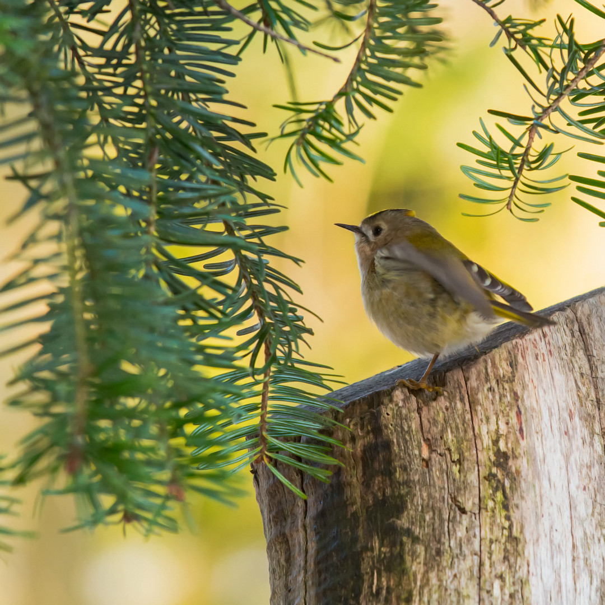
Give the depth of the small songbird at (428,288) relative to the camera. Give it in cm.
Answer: It's roughly 37 cm from the lens.
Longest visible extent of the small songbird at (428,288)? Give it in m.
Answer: 0.09 m or so.
